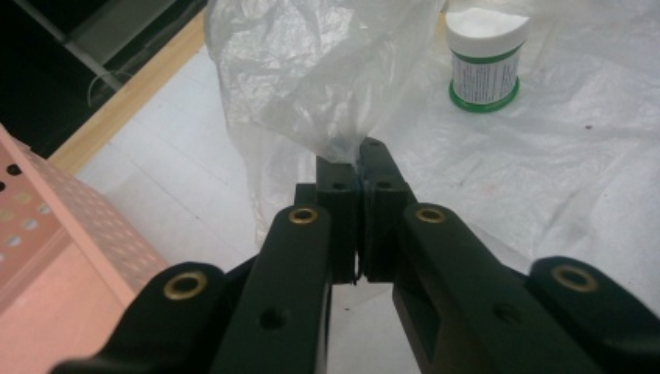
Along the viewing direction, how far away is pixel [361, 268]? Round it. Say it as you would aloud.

Ten centimetres

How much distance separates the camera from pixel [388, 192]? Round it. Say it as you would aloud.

Nine centimetres

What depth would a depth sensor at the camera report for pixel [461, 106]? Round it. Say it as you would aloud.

Twenty centimetres

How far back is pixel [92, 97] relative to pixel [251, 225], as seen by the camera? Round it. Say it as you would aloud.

One hundred nineteen centimetres

